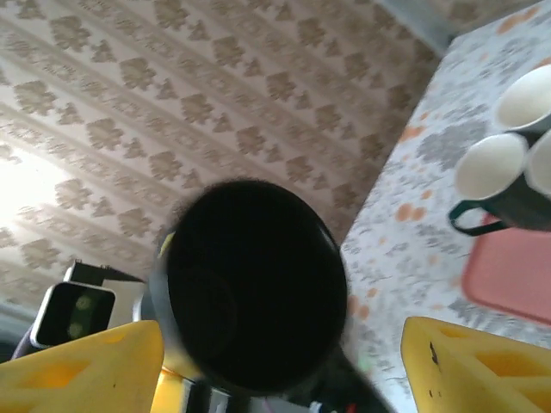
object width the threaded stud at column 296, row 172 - no threaded stud in view
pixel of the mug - column 250, row 292
